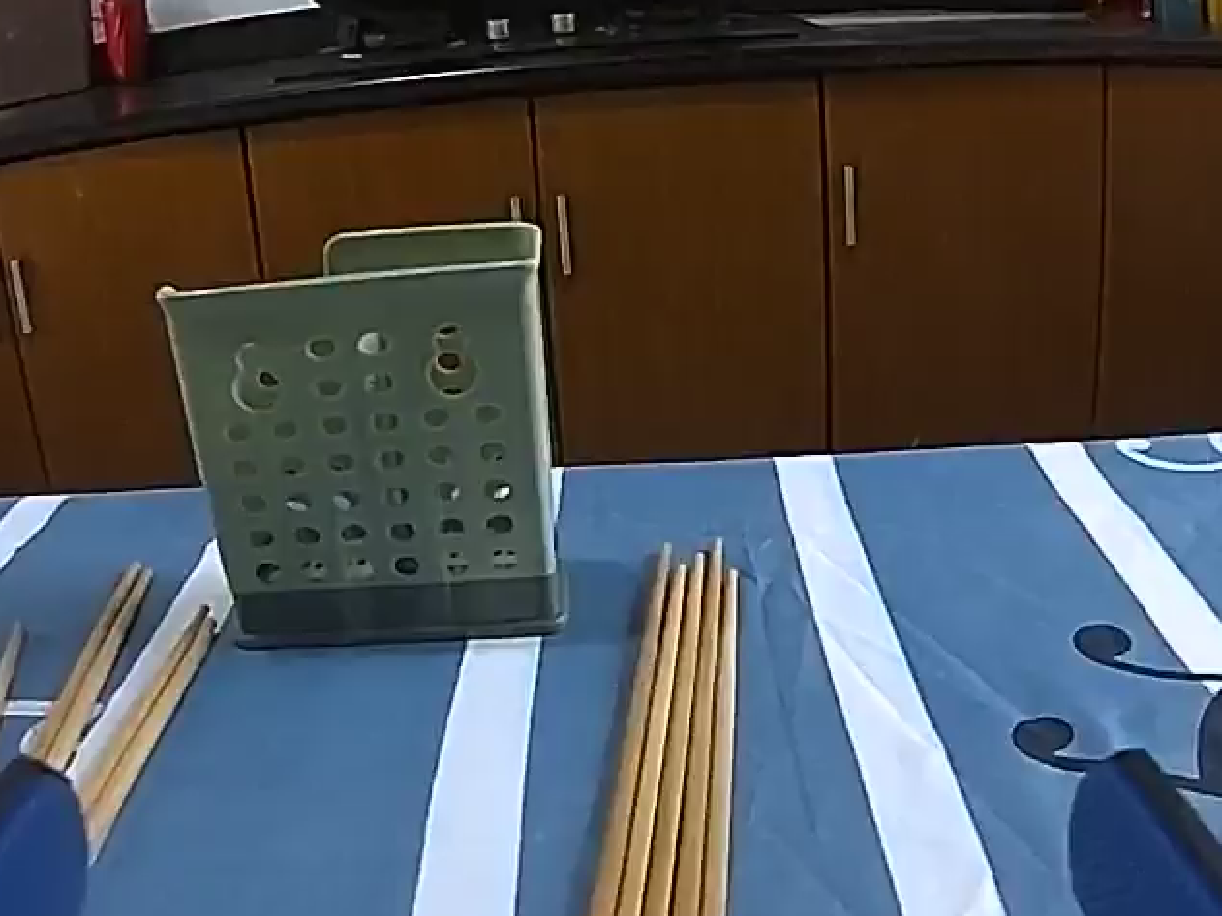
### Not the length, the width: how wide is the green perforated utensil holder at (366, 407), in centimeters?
12.8 centimeters

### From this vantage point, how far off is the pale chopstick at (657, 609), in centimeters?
43.8 centimeters

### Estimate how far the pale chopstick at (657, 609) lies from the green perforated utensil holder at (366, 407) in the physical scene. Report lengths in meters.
0.130 meters

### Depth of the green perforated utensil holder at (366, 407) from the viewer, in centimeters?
40.4 centimeters

